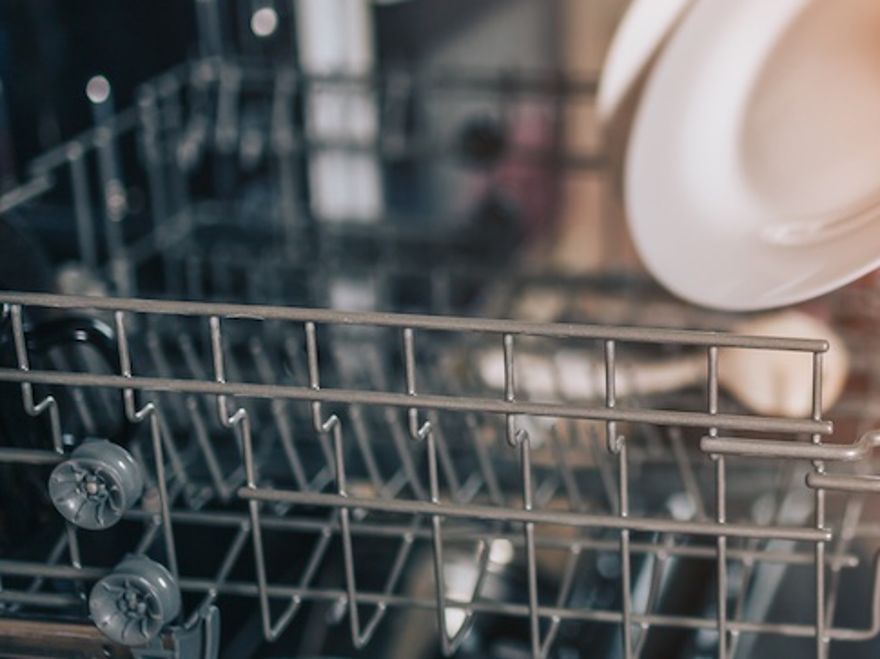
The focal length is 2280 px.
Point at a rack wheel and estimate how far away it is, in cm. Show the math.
Location: (97, 485)
Opposite edges: (57, 511), (135, 460)
Size in the image = sqrt((135 - 57)**2 + (511 - 460)**2) = 93 px
Real size ~ 3.8 cm
Distance from the camera = focal length * real size / size in the image = 2280 * 3.8 / 93 = 93.2 cm
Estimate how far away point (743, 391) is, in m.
1.273
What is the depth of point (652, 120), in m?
1.255
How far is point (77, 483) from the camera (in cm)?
93.2
